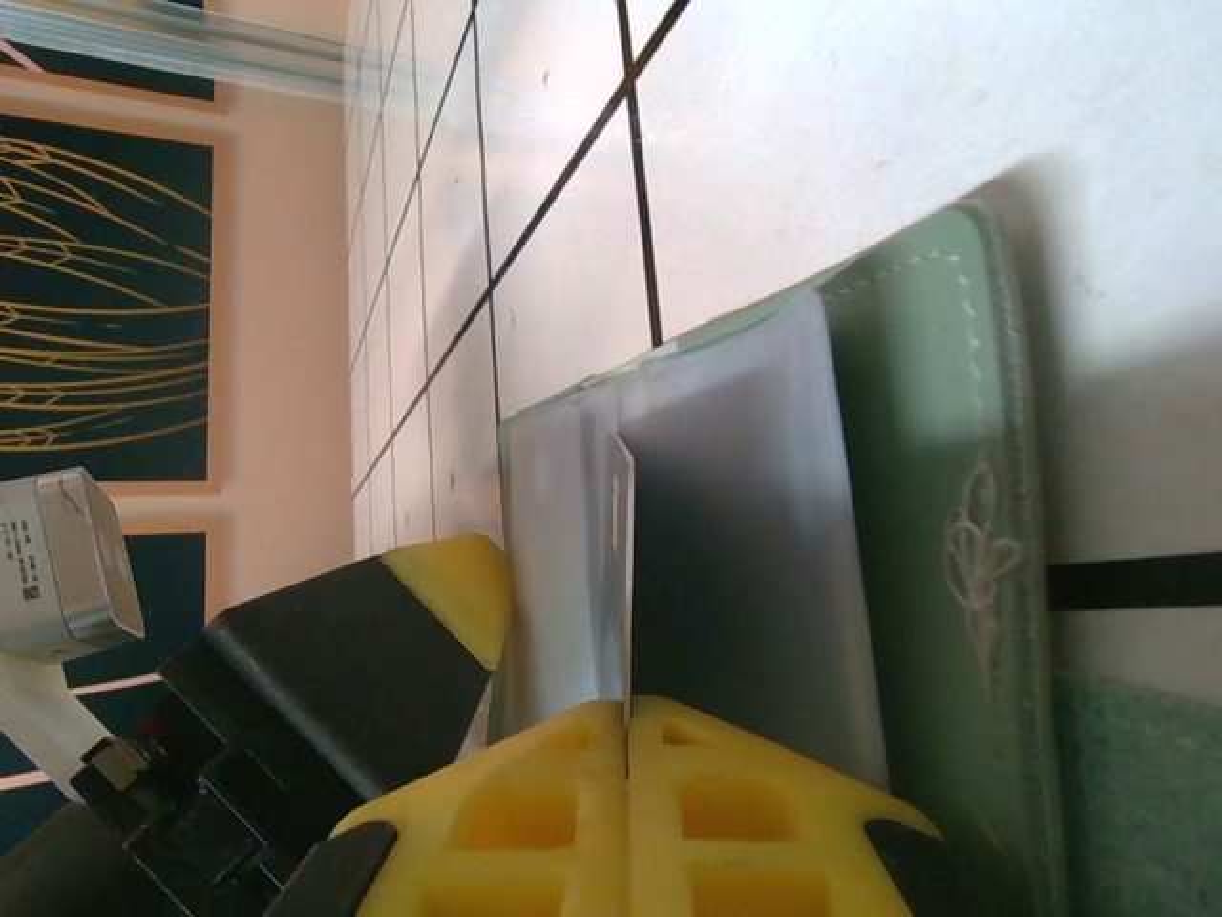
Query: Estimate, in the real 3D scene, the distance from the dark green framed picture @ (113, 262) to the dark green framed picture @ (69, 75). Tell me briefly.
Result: Straight line: 6.7 in.
